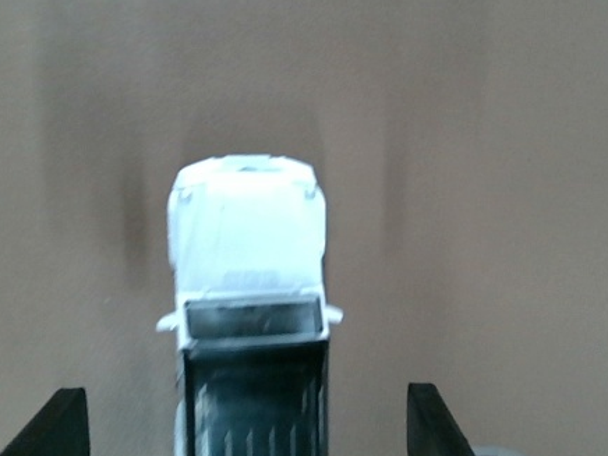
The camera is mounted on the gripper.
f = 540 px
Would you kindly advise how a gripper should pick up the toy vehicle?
Grip it gently by both sides of its body, taking care not to catch the small side mirrors.
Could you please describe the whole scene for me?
A white and black toy vehicle is seen from above on a plain brownish surface. Two dark gripper fingers show at the bottom of the view, one on each side of the toy. The picture is slightly blurry, with soft shadows across the surface.
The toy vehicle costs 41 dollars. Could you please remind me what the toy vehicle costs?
41 dollars
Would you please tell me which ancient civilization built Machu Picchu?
The Inca
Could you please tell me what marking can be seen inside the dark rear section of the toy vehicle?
Pale parallel stripes
How much does the wrist need to advance for the fingertips to be even with the jeep at (250, 272), in m?
about 0.012 m
pointing at the jeep at (250, 272): required horizontal and vertical move
Give it in m.
left 0.001 m, up 0.036 m
